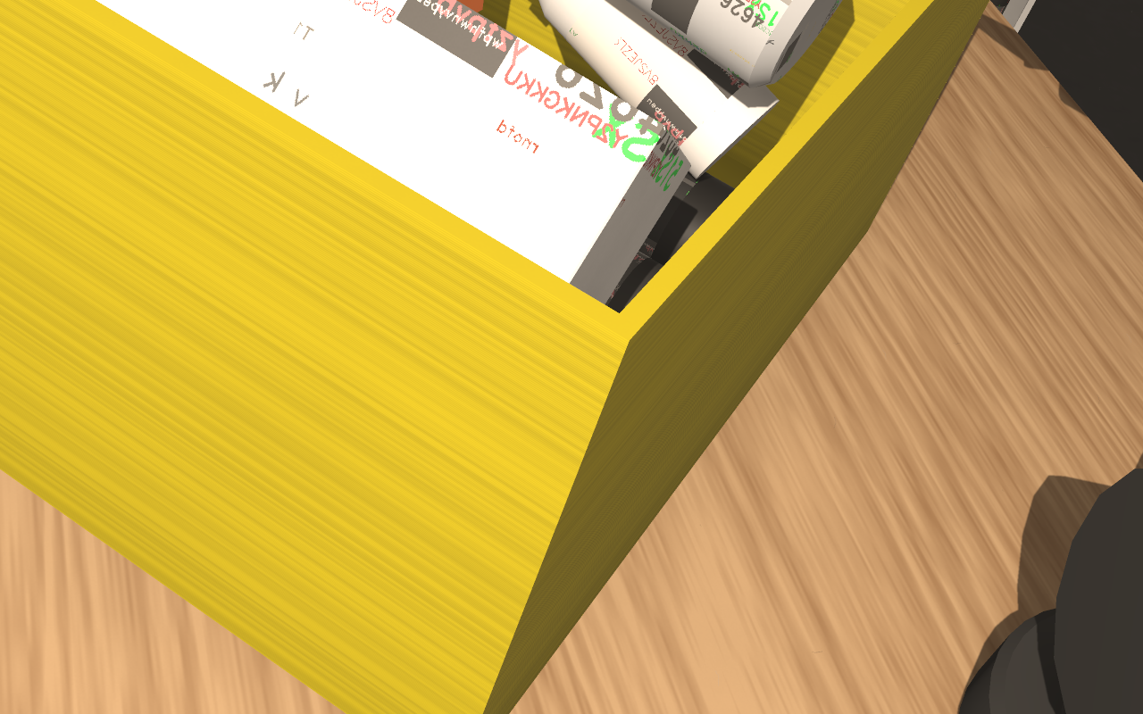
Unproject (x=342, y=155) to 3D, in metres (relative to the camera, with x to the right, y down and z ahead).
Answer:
(-0.054, -0.048, 0.322)

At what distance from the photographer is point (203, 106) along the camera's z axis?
33.3 cm

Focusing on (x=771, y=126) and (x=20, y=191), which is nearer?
(x=20, y=191)

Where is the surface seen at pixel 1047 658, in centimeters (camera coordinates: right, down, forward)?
(17.9, 11.3, 51.2)

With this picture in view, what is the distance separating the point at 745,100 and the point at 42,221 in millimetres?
304

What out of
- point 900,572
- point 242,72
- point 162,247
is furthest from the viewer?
point 900,572

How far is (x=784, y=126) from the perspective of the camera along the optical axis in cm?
71.4

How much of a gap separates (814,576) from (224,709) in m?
0.241

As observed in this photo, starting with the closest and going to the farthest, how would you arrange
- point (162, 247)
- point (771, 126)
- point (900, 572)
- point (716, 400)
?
point (162, 247) < point (716, 400) < point (900, 572) < point (771, 126)

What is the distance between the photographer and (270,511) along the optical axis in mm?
419

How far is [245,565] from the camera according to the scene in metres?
0.445

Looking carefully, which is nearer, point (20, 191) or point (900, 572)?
point (20, 191)

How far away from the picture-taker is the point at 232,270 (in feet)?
1.189

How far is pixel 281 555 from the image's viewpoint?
430 millimetres

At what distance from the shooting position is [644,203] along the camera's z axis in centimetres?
46.0

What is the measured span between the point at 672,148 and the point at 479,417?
0.485 feet

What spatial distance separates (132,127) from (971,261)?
506mm

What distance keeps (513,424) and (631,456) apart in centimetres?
7.4

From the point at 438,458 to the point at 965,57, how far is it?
2.111ft

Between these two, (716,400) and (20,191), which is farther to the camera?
(716,400)

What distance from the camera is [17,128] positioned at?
0.377m

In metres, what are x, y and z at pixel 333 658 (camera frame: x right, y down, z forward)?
(-0.079, 0.100, 0.449)

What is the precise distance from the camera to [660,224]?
1.999 ft
